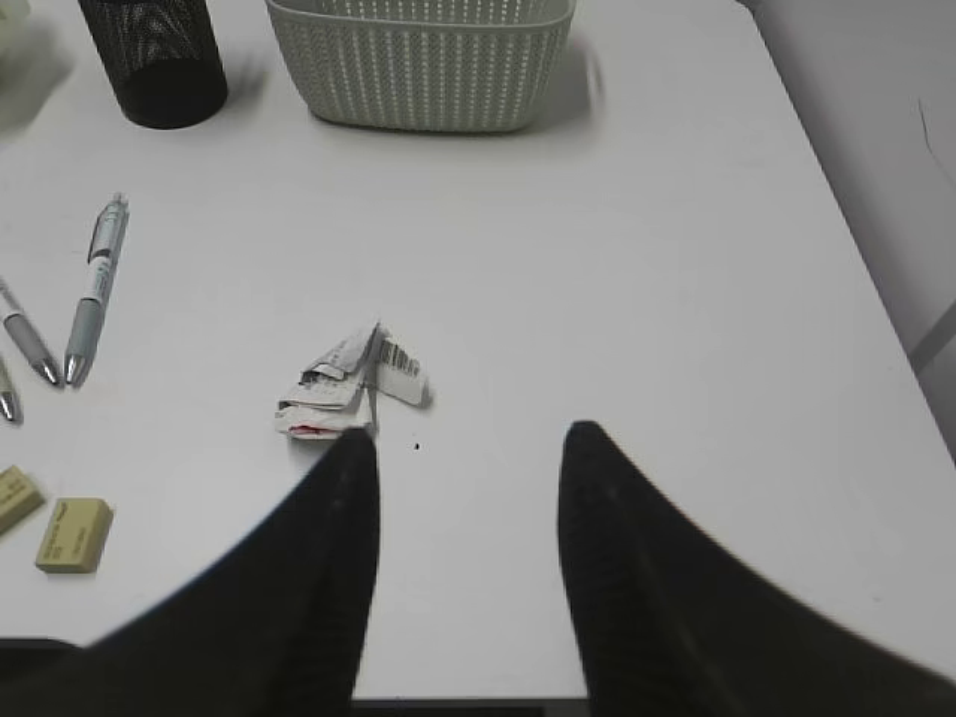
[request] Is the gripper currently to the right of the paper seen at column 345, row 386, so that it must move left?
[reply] yes
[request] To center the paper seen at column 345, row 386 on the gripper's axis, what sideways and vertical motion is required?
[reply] left: 0.060 m and down: 0.103 m
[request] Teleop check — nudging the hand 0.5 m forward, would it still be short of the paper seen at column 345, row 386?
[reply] no
